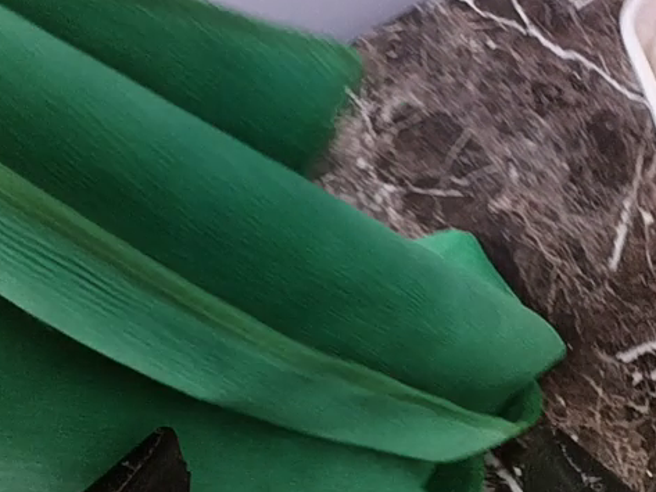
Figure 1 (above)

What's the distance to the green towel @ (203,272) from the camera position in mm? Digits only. 94
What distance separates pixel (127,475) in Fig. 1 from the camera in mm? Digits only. 75
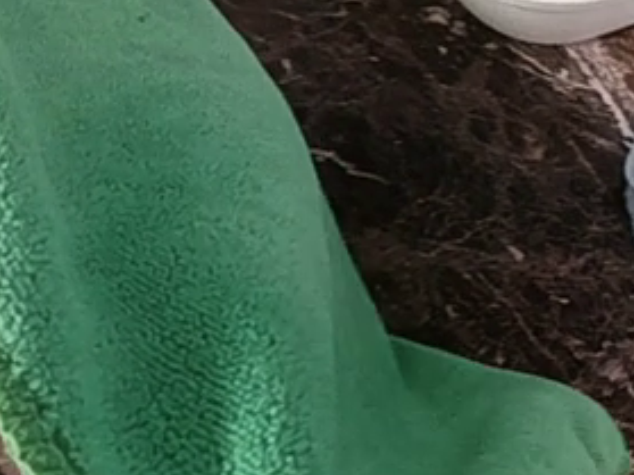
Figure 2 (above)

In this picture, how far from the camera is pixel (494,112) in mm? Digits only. 375
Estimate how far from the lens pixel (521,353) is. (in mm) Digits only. 336
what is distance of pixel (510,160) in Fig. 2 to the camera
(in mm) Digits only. 365
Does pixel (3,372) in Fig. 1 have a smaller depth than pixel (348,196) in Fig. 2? yep
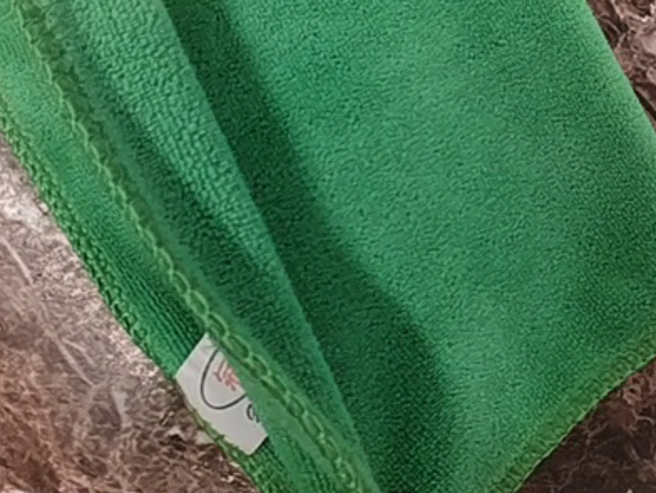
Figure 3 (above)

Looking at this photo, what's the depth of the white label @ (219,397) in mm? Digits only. 122
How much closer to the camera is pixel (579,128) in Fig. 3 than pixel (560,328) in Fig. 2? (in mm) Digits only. 205
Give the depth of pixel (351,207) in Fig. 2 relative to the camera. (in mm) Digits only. 374
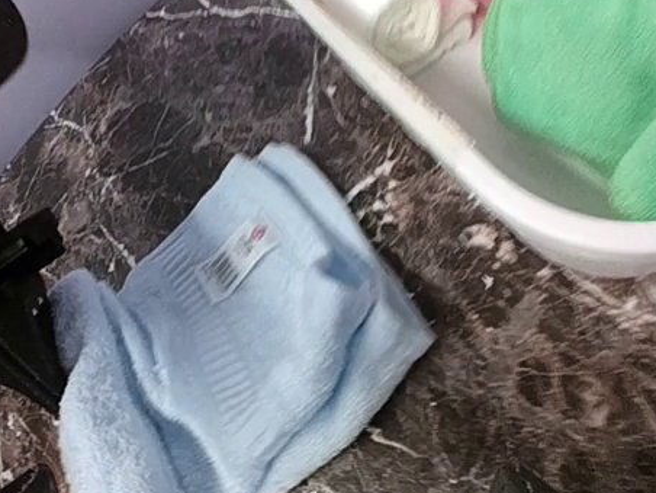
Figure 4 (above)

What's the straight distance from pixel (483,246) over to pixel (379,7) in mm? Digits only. 127
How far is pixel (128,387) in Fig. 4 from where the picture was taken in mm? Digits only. 217
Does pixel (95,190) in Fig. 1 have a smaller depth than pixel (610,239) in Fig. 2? yep
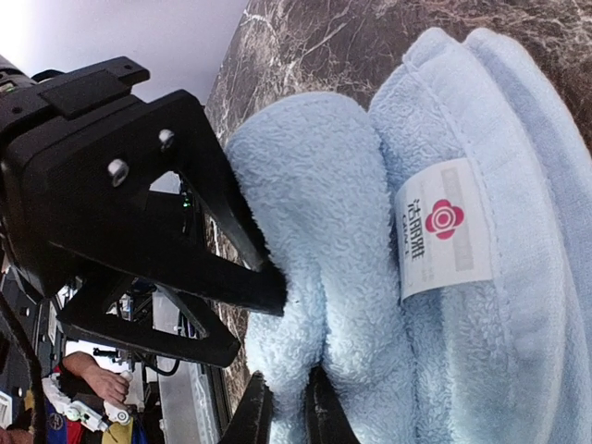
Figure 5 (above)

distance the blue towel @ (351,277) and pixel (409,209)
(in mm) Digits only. 23
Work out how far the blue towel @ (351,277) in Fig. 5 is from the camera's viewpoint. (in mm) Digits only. 78
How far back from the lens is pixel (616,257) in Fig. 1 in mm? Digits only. 247
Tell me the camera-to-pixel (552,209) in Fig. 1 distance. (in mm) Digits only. 285
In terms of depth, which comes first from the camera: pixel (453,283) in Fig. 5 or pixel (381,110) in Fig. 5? pixel (453,283) in Fig. 5
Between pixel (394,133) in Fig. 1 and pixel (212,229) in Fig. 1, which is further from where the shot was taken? pixel (394,133) in Fig. 1
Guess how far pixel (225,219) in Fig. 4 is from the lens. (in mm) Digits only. 267
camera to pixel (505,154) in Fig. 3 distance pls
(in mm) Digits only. 130
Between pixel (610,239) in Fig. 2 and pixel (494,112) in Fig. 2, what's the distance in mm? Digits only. 85
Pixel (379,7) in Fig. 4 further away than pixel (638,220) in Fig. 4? yep
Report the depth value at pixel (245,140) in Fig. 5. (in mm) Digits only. 83
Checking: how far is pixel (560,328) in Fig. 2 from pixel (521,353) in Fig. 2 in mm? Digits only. 21
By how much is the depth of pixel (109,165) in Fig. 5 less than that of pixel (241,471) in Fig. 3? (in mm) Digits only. 66
